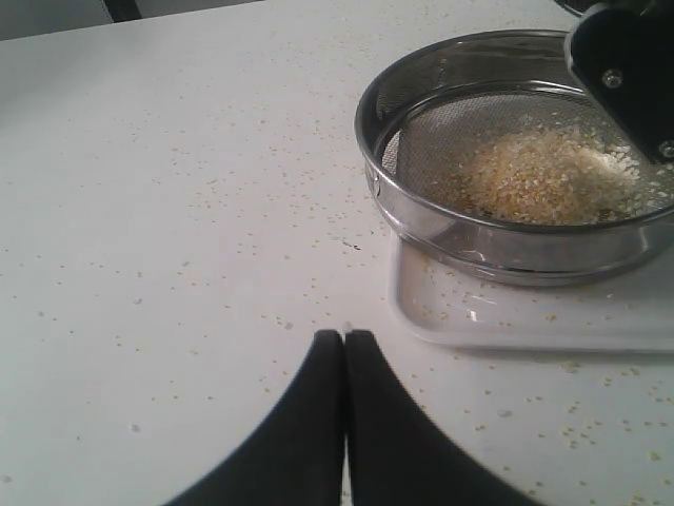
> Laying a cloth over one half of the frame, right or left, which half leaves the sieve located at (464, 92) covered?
right
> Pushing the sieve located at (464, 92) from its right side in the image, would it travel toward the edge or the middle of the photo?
the middle
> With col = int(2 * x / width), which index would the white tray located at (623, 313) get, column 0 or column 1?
column 1
